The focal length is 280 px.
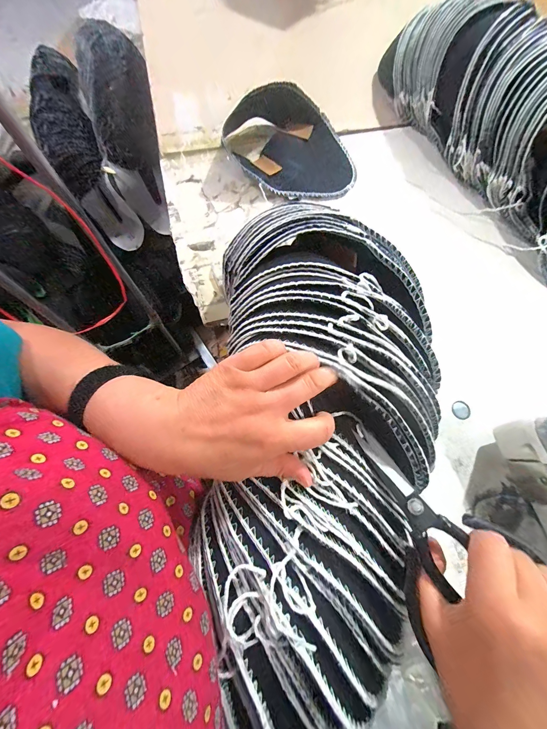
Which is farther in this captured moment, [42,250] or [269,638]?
[42,250]

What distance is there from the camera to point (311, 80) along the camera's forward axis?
79.2 cm

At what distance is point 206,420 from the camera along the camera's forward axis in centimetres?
19.9

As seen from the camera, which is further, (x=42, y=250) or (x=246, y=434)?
(x=42, y=250)

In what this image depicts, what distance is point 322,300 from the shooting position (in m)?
0.262

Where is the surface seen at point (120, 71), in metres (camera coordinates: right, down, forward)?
(-0.389, -0.746, 0.707)

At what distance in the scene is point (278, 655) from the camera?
209 mm

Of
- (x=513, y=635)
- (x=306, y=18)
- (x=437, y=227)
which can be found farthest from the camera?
(x=306, y=18)

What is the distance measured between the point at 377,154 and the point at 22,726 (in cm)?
75.8

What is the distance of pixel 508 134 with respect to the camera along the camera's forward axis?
16.19 inches

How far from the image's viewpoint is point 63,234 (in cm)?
77.0

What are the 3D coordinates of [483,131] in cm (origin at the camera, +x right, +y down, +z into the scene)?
(32.8, -36.3, 43.3)

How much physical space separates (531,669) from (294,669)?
5.86 inches

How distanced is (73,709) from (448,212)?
0.690 meters

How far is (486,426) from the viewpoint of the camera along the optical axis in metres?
0.369

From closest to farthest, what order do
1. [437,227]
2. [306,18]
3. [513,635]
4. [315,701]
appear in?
[513,635], [315,701], [437,227], [306,18]

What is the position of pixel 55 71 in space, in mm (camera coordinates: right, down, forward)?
(-524, -704, 668)

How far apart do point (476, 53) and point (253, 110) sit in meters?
0.350

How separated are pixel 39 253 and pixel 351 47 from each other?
40.39 inches

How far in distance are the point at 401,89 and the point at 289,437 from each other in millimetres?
716

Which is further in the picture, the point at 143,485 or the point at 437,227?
the point at 437,227

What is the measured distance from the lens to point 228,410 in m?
0.201

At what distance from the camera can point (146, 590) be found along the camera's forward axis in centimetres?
17.1
